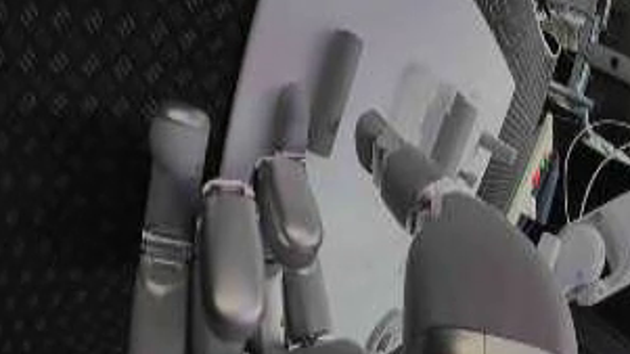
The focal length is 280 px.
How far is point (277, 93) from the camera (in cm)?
12.2
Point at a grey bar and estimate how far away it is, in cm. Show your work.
Location: (340, 86)
Edges: (311, 86), (348, 97)
Size in pixels = √((348 - 311)² + (97 - 86)²) = 39 px
Real size ≈ 1.9 cm
Depth = focal length · real size / size in pixels = 280 · 1.9 / 39 = 13.6 cm
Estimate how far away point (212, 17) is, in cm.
9.6
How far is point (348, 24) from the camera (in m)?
0.133
